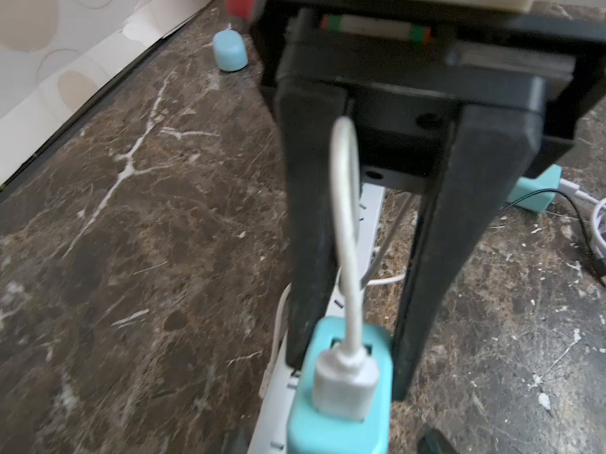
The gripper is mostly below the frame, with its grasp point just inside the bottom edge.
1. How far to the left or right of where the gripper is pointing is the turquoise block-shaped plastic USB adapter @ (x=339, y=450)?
0.2 centimeters right
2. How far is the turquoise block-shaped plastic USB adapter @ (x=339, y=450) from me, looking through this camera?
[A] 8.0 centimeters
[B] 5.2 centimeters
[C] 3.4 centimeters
[A] 8.0 centimeters
